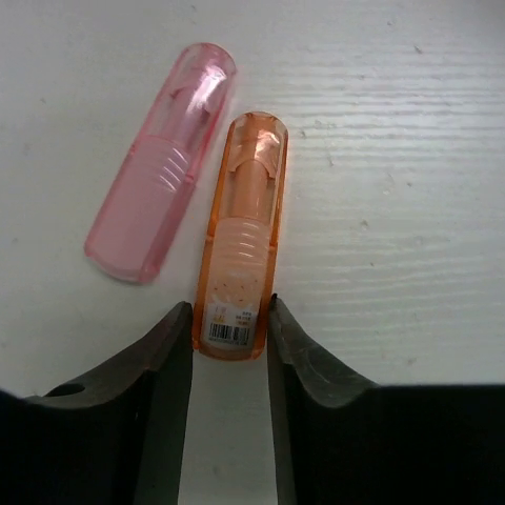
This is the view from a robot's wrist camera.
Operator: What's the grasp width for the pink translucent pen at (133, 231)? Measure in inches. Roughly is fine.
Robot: Roughly 1 inch
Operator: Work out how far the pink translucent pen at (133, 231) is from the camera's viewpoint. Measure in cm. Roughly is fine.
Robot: Roughly 14 centimetres
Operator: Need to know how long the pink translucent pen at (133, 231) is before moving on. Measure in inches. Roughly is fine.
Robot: Roughly 3 inches
